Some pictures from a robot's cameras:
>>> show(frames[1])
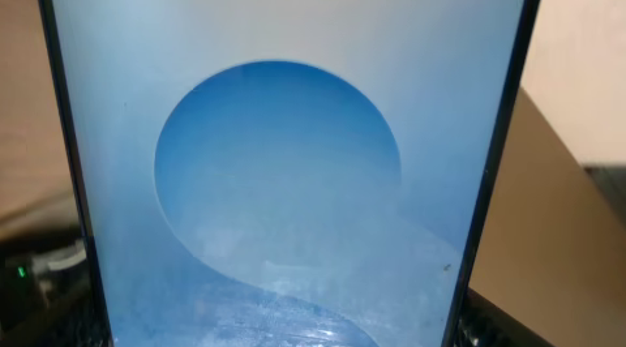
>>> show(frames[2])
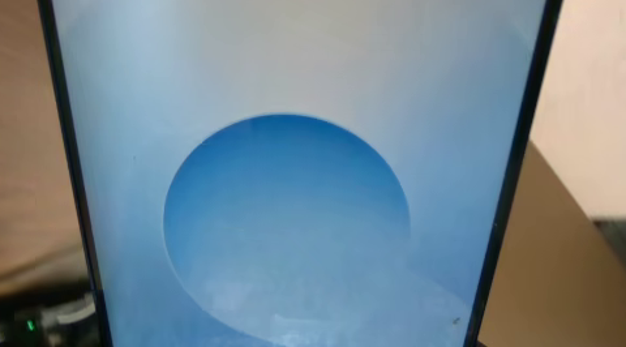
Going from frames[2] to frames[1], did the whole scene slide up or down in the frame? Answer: Up.
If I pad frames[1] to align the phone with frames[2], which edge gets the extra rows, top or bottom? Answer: Top.
